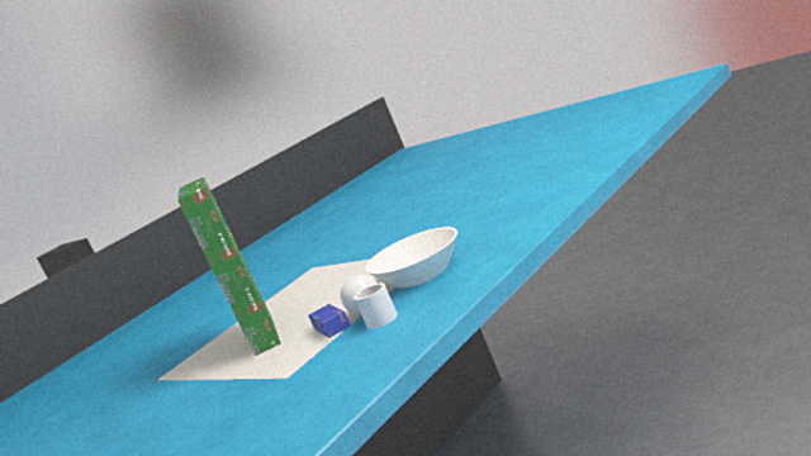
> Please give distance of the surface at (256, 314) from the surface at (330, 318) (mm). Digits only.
117
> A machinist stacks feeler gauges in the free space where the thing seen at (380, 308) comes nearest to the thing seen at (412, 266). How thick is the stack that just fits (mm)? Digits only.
47
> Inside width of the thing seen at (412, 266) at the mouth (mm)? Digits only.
139
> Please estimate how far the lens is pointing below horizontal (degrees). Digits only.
14
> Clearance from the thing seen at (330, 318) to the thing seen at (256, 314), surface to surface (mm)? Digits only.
51
